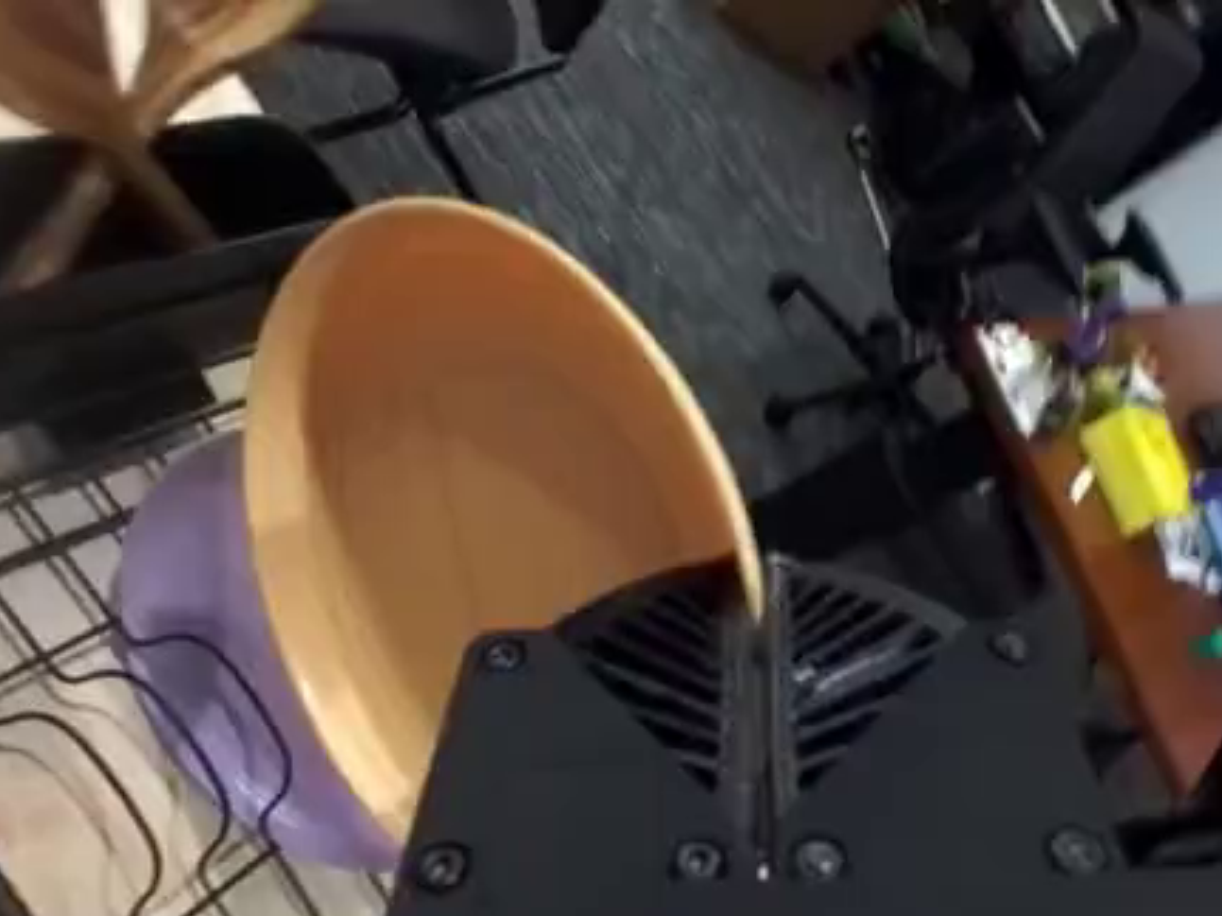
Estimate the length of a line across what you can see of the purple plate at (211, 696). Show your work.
Actual size ≈ 15.4 cm
Edges: (154, 485), (302, 860)
Apparent size = sqrt((302 - 154)^2 + (860 - 485)^2) = 403 px
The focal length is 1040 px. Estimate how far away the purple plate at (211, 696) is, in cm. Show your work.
Distance = focal length * actual size / apparent size = 1040 * 15.4 / 403 = 39.7 cm
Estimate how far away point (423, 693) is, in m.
0.25
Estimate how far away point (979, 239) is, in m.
2.21
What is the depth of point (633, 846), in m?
0.12
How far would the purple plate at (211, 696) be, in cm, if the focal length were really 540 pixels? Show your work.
Distance = focal length * actual size / apparent size = 540 * 15.4 / 403 = 20.6 cm
